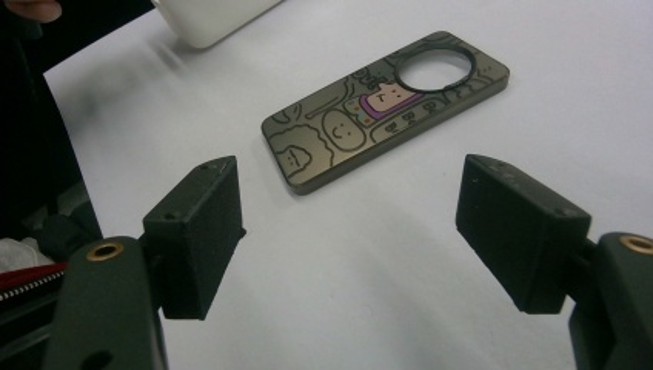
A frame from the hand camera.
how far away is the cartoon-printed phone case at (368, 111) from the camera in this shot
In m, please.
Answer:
0.23 meters
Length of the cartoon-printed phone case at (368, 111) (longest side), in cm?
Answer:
16 centimeters
